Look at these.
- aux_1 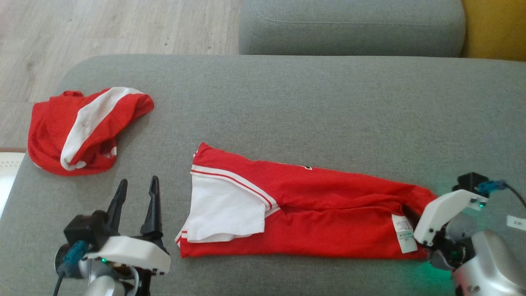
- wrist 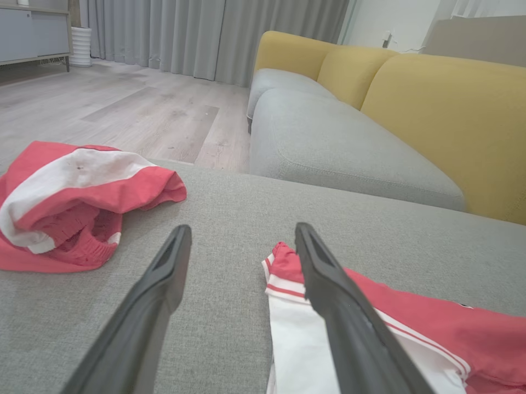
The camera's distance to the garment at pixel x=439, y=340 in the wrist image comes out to 8.3in.
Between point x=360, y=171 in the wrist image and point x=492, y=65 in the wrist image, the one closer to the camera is point x=360, y=171 in the wrist image.
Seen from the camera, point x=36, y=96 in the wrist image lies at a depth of 65.8in.
